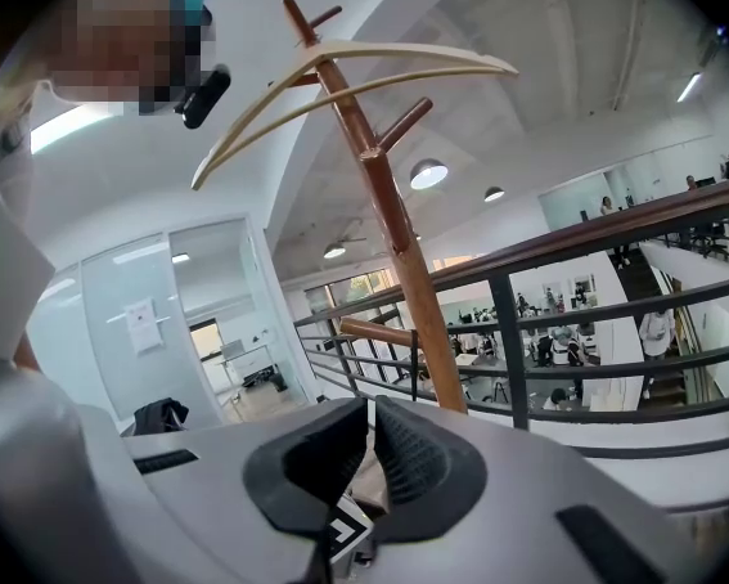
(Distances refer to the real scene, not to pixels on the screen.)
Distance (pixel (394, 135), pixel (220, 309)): 4.26 m
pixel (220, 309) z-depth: 3.32 m
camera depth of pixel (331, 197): 3.92 m
